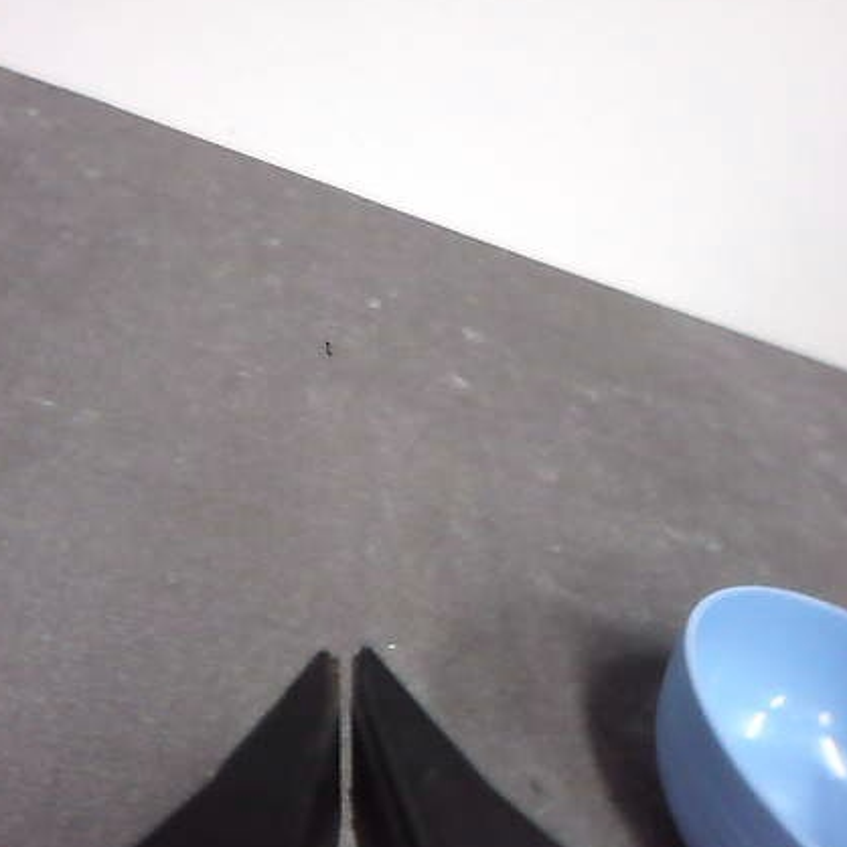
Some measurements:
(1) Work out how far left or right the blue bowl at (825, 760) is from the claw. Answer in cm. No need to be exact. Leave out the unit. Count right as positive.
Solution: +16
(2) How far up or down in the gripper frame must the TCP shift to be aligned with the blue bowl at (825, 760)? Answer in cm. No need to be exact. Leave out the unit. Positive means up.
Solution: -14
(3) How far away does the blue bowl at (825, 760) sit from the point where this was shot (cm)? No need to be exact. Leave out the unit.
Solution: 32
